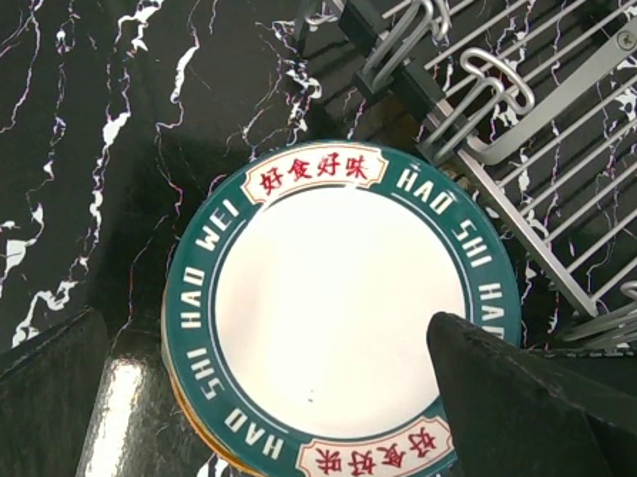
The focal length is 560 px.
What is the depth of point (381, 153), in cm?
32.9
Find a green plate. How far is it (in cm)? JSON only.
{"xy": [315, 265], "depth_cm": 32.9}
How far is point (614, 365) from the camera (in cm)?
25.4
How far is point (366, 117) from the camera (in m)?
0.416
